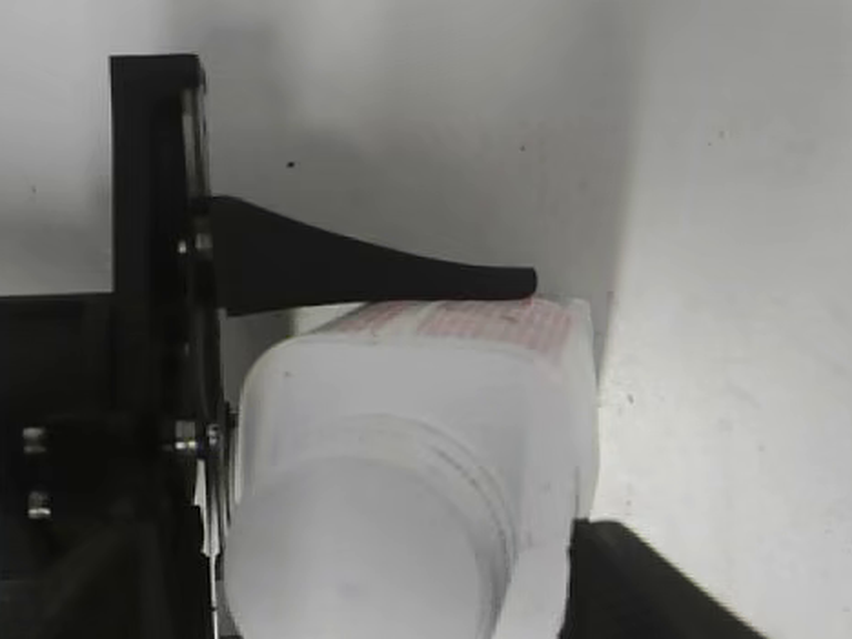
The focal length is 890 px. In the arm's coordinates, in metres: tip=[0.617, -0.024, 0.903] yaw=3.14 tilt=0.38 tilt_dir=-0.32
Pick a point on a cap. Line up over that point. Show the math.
Cap: pixel (361, 583)
Going straight down, the gripper lands at: (354, 590)
Gap right in the picture ≈ 0.004 m
Gap up in the picture ≈ 0.006 m
Picture right, in the arm's axes = (cos(yaw), sin(yaw)) = (cos(3.14), sin(3.14)) = (-1.000, 0.002)
Picture up, in the arm's axes = (-sin(yaw), cos(yaw)) = (-0.002, -1.000)
Move = gap right × picture right + gap up × picture up = 0.004 × (-1.000, 0.002) + 0.006 × (-0.002, -1.000) = (-0.004, -0.006) m
New position = tip + move = (0.617, -0.024) + (-0.004, -0.006) = (0.613, -0.030) m
Length of the move = √((-0.004)² + (-0.006)²) = 0.007 m
Lined up to begin with (within 0.02 m)? 0.007 < 0.02, so yes
